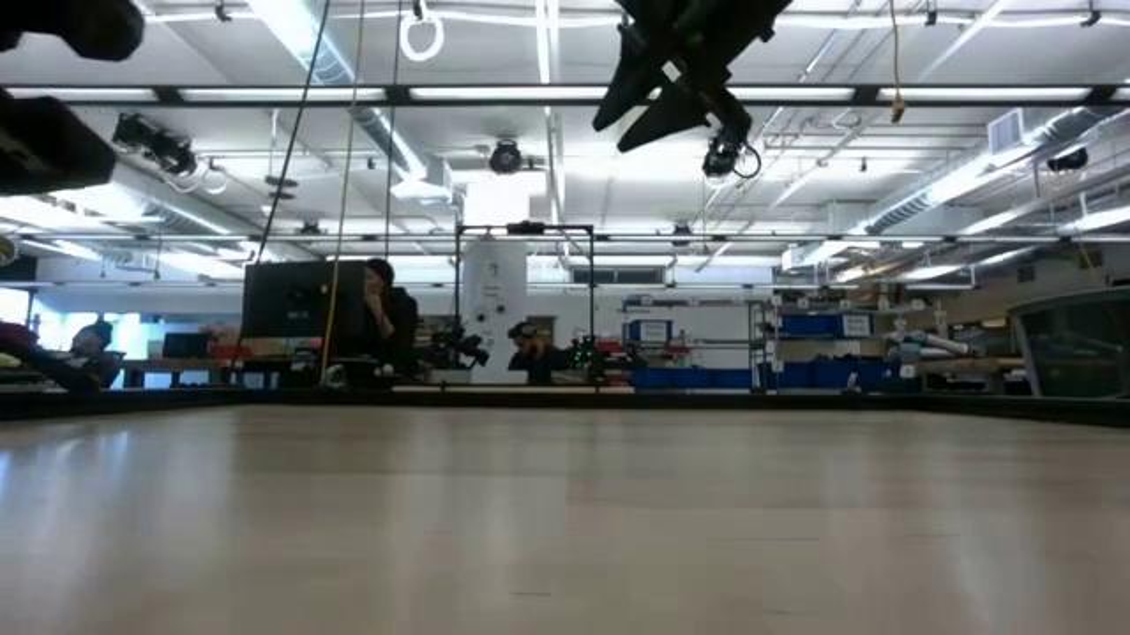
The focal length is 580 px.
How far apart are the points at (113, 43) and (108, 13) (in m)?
0.017
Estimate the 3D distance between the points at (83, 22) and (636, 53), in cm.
34.3
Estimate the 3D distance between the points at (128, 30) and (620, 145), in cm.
34.8
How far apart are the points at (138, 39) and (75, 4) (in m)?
0.038
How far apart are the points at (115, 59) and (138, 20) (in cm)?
2.4
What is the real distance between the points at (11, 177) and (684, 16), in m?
0.430
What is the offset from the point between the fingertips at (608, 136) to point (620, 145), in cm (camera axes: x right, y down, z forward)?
1.2, 0.4, 1.1
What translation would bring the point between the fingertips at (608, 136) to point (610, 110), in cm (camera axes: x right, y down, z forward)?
-0.1, -1.2, -3.1
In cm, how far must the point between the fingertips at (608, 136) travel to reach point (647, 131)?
3.3
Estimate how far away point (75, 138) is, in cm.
27.9
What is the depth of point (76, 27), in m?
0.243
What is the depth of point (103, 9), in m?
0.244
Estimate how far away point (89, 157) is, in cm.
28.6
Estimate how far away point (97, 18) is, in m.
0.243
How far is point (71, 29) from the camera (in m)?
0.244
